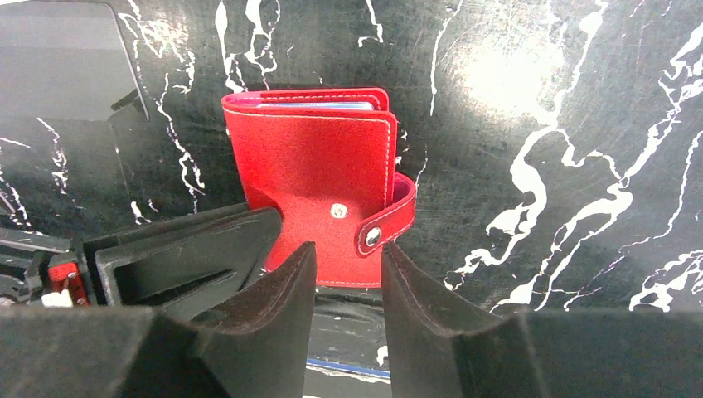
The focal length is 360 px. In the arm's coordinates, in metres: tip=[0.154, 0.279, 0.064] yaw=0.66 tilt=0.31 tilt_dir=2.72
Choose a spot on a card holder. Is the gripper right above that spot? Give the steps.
Card holder: pixel (313, 151)
Going straight down, the gripper lands at: (355, 213)
Gap right in the picture ~ -0.017 m
Gap up in the picture ~ 0.031 m
Picture right, in the arm's axes = (cos(yaw), sin(yaw)) = (cos(0.66), sin(0.66)) = (0.790, 0.613)
Picture up, in the arm's axes = (-sin(yaw), cos(yaw)) = (-0.613, 0.790)
Move = gap right * picture right + gap up * picture up = -0.017 * (0.790, 0.613) + 0.031 * (-0.613, 0.790) = (-0.032, 0.014) m
New position = tip + move = (0.154, 0.279) + (-0.032, 0.014) = (0.122, 0.293) m
Length of the move = sqrt((-0.032)**2 + 0.014**2) = 0.035 m
Lined up (within 0.02 m)? 0.035 >= 0.02, so no
